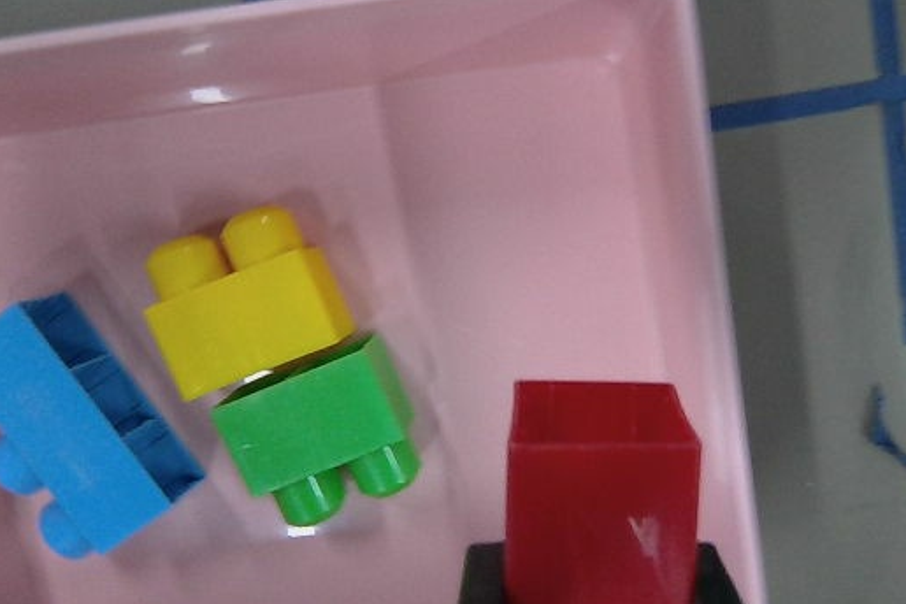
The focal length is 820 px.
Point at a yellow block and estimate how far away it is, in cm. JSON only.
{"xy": [223, 325], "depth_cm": 29.5}
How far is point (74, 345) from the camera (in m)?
0.319
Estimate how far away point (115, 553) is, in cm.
34.5
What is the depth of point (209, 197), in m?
0.324
